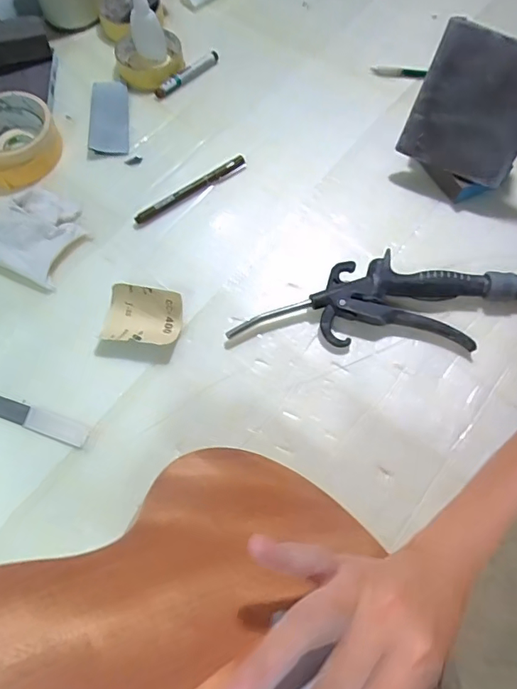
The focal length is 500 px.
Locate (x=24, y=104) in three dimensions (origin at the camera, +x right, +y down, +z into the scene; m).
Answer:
(-0.261, -0.267, 0.560)

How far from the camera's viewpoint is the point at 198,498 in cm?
30.6

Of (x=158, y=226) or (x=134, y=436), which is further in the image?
(x=158, y=226)

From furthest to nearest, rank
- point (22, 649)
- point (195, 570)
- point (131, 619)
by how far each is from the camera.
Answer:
point (195, 570) > point (131, 619) > point (22, 649)

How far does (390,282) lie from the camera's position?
0.48m

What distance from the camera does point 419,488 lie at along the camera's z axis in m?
0.42

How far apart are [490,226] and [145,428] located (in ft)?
1.34

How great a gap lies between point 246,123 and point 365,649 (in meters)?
0.55

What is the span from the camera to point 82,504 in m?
0.42

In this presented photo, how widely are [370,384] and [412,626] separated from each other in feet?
0.84

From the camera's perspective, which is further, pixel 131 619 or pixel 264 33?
pixel 264 33

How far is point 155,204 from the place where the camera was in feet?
1.75

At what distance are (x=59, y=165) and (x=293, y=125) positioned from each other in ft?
0.88

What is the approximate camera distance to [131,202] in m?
0.55

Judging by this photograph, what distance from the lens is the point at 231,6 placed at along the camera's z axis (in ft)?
2.13

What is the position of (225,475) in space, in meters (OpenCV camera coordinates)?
(-0.022, 0.089, 0.339)

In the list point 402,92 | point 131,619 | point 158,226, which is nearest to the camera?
point 131,619

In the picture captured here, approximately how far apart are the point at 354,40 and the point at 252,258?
35.2 cm

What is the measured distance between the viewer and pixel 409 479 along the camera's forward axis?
428 mm

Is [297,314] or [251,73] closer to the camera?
[297,314]

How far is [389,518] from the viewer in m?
0.41

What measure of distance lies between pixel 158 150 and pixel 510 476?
19.21 inches

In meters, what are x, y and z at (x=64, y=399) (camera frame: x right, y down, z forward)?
(-0.178, 0.050, 0.460)
